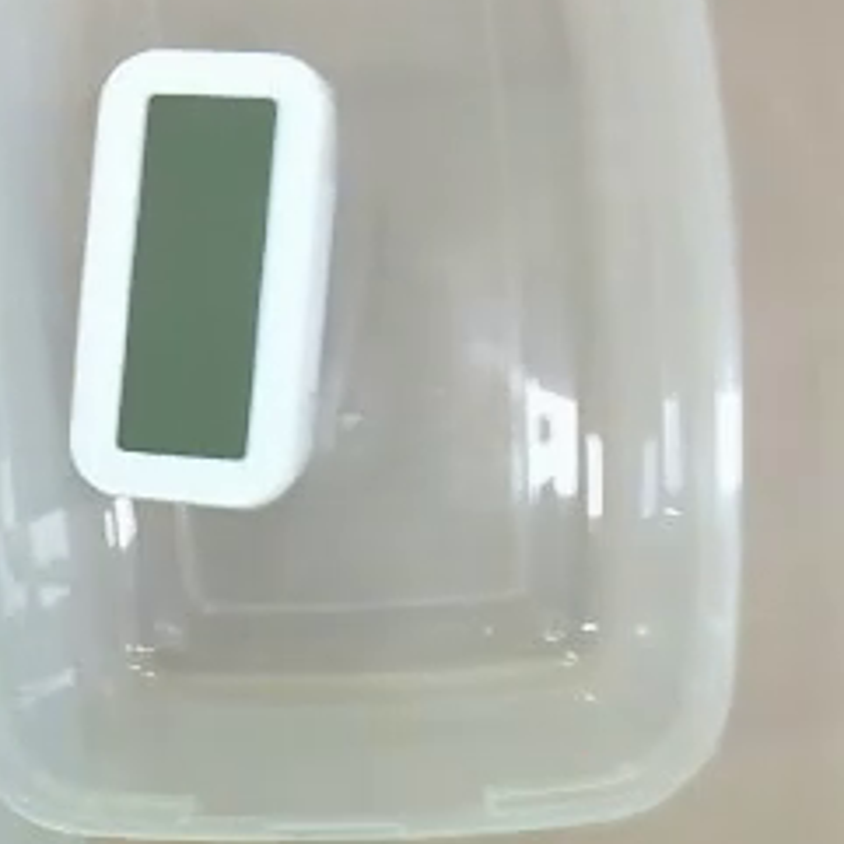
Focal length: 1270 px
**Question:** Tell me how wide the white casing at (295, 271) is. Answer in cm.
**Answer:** 7.3 cm

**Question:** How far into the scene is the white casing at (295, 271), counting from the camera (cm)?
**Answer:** 36.2 cm

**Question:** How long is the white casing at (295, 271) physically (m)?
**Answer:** 0.136 m

